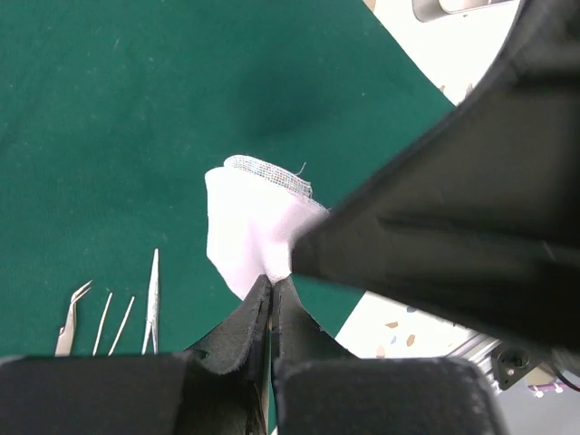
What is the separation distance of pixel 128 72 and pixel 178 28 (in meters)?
0.042

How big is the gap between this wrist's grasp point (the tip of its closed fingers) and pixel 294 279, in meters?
0.160

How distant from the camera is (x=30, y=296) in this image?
0.749ft

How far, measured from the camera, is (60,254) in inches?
9.01

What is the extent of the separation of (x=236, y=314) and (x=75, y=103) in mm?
188

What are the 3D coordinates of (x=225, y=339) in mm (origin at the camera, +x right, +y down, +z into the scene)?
(-16, 27, 81)

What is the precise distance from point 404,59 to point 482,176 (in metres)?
0.247

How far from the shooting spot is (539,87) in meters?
0.072

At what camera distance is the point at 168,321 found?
270 millimetres

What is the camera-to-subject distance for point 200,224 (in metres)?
0.260

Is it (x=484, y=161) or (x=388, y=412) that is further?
(x=484, y=161)

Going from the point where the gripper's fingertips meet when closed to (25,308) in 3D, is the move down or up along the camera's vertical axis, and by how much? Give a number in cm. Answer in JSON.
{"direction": "down", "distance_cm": 3.3}

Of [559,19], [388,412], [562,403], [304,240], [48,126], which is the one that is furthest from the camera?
[562,403]

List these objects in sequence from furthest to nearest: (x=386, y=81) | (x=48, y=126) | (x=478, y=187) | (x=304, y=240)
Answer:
(x=386, y=81), (x=48, y=126), (x=304, y=240), (x=478, y=187)

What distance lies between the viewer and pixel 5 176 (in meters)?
0.207

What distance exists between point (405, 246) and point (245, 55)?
0.657ft

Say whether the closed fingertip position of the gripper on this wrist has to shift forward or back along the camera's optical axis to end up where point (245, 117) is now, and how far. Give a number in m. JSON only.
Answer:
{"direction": "forward", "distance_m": 0.105}

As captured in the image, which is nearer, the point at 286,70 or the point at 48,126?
the point at 48,126

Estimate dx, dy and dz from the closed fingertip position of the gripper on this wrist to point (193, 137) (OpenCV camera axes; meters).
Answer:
(-0.062, -0.082, 0.094)

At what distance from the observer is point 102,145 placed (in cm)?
22.2

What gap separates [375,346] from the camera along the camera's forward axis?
0.368 m

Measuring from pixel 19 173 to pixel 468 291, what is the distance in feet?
0.806

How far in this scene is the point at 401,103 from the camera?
30.1cm

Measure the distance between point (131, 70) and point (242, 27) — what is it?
0.255ft

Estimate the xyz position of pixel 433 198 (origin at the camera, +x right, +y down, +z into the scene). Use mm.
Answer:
(35, -5, 89)

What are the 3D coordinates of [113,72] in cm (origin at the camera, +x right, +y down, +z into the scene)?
(-11.2, -9.0, 21.4)

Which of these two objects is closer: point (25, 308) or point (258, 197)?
point (258, 197)
